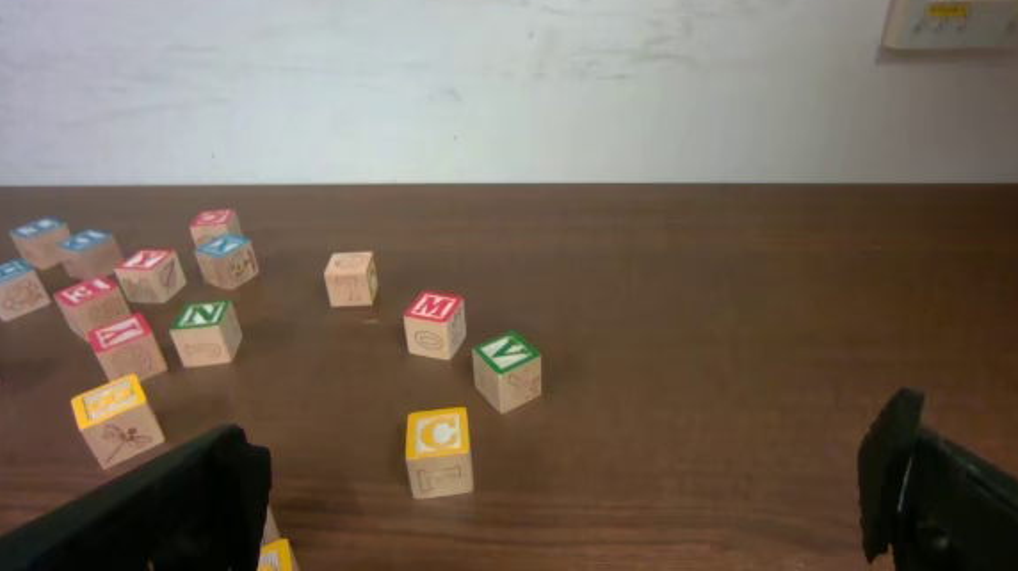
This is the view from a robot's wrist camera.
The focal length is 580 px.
> If x runs from the photo's left edge rightward, is the wooden cube @ <118, 426>'s x minus the block @ <438, 447>'s x negative?
yes
> A hand sweeping in sideways from the right side of the frame would come level with which one first, the wooden cube @ <118, 426> or the block @ <438, 447>?
the block
